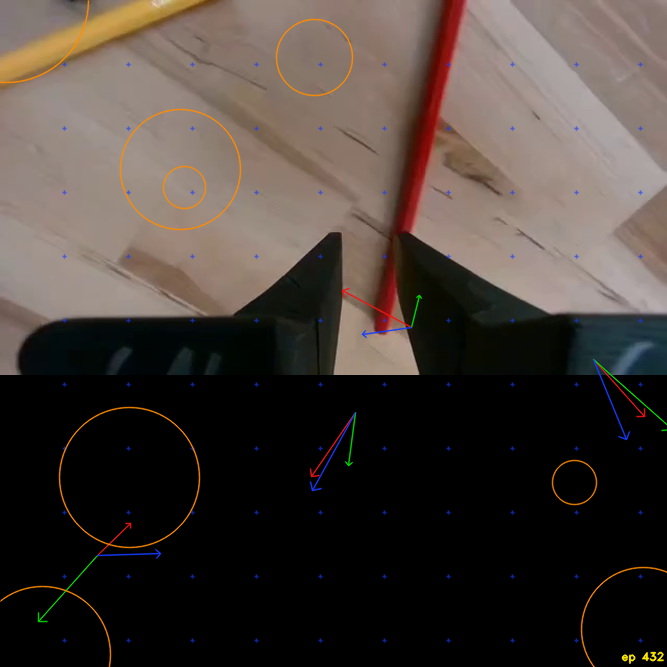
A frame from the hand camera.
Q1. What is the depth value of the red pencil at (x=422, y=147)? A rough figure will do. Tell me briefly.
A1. Roughly 0.13 metres.

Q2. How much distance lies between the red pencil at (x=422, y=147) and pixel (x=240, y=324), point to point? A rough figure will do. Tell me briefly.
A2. Best guess: 0.11 metres.

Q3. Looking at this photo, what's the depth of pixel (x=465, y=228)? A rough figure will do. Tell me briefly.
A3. Approximately 0.15 metres.

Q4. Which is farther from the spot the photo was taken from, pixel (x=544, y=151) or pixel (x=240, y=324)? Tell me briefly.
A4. Pixel (x=544, y=151), I'd say.

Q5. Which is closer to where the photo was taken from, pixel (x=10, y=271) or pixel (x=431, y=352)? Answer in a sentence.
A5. Pretty sure it's pixel (x=431, y=352).

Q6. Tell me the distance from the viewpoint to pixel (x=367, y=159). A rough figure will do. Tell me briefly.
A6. Looks like 0.13 metres.

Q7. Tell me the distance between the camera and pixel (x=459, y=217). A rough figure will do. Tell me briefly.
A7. Somewhere near 0.14 metres.

